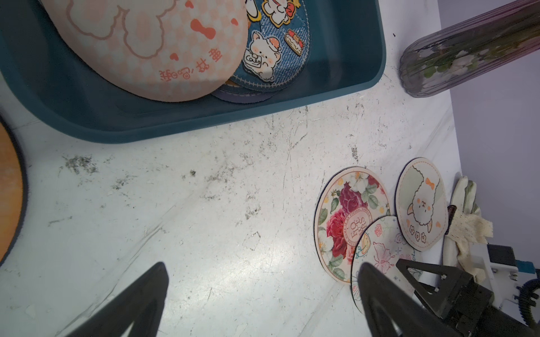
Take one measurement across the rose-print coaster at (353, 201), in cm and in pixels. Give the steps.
Actual size ≈ 17.0 cm
Edge pixels: (321, 263), (373, 173)
Size in pixels = √((373 − 321)² + (263 − 173)²) = 104 px
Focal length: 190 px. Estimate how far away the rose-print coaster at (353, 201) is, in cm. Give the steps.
Depth = focal length × actual size / size in pixels = 190 × 17.0 / 104 = 31.1 cm
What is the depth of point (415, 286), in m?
0.30
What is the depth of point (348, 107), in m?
0.32
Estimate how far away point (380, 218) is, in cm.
34.0
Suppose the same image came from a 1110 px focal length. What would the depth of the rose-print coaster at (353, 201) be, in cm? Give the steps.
Depth = focal length × actual size / size in pixels = 1110 × 17.0 / 104 = 181.4 cm
